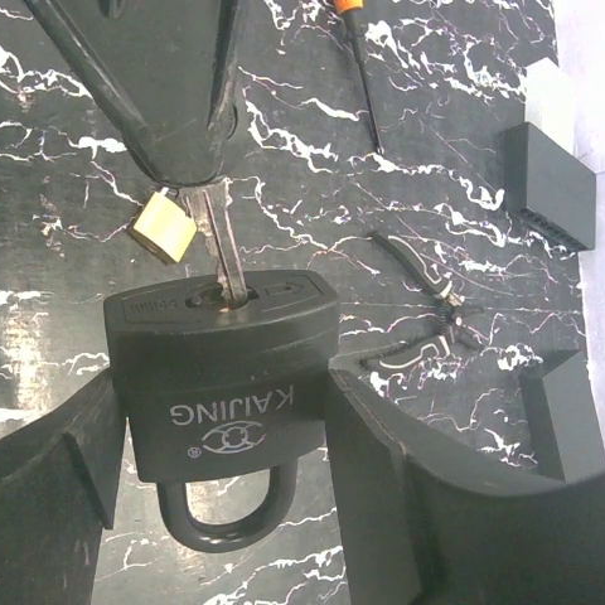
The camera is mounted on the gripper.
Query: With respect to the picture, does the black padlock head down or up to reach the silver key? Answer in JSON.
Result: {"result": "up"}
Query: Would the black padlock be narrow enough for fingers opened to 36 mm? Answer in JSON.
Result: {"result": false}
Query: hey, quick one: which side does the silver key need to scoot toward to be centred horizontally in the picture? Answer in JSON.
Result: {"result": "right"}
